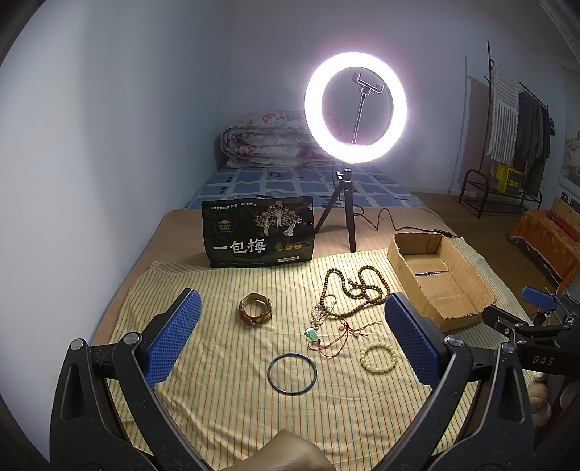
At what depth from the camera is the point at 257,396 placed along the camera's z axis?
0.781ft

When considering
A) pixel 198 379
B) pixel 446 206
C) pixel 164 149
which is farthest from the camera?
pixel 446 206

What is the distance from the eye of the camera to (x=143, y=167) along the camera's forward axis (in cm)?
49.4

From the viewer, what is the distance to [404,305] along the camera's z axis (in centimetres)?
8.8

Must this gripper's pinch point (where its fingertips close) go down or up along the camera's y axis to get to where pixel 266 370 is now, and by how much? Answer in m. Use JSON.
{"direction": "down", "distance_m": 0.170}

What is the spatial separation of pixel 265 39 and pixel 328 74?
1395 mm

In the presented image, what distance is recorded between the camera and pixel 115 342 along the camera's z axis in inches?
10.35

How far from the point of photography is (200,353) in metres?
0.29

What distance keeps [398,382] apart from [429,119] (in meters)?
2.08

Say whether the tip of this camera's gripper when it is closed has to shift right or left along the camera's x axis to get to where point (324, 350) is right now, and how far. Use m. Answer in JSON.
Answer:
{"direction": "right", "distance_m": 0.053}

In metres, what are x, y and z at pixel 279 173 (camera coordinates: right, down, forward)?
(-0.056, -0.287, 1.126)

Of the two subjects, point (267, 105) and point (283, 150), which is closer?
point (283, 150)

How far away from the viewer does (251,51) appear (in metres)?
1.25

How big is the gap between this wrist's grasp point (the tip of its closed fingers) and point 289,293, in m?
0.30

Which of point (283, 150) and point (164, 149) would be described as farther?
point (283, 150)

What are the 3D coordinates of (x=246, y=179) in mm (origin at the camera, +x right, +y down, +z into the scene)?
(-212, -237, 1046)

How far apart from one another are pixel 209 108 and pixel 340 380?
123.5 centimetres

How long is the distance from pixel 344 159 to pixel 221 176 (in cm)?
81.5

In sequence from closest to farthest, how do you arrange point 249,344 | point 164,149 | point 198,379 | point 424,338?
point 424,338 → point 198,379 → point 249,344 → point 164,149

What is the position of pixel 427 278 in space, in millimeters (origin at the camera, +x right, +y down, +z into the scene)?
(308, 112, 427)

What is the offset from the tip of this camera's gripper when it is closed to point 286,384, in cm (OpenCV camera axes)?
(-0.5, 18.2, 12.7)

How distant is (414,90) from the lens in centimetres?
141.8

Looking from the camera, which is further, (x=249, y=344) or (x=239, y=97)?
(x=239, y=97)

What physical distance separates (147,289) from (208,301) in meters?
0.14

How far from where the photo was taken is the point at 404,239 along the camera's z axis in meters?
0.49

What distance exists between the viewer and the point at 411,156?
173.1 cm

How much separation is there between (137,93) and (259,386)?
68.6 centimetres
